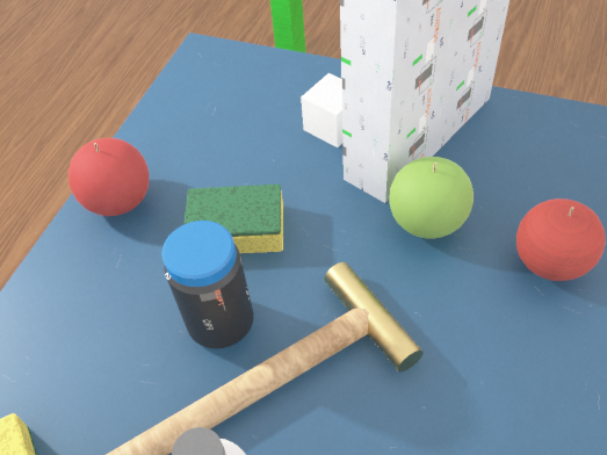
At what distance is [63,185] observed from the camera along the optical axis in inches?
70.57

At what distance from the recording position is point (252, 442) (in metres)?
0.54

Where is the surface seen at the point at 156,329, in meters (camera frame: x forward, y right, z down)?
(0.616, -0.135, 0.093)

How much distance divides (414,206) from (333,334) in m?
0.14

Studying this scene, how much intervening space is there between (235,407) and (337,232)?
21.1 centimetres

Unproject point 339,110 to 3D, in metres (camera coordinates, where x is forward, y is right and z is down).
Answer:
(0.712, 0.037, -0.120)

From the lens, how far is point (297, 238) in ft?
2.20

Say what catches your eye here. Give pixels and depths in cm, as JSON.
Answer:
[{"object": "sponge", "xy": [241, 214], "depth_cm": 65.1}, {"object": "cube", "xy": [324, 110], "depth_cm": 71.8}]

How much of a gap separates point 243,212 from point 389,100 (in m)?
0.17

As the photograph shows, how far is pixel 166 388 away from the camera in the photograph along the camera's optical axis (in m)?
0.58

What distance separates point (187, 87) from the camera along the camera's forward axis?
2.710 ft

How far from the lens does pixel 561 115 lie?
2.477 feet

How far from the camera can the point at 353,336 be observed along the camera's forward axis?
57.7 cm

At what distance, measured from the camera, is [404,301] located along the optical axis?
618mm
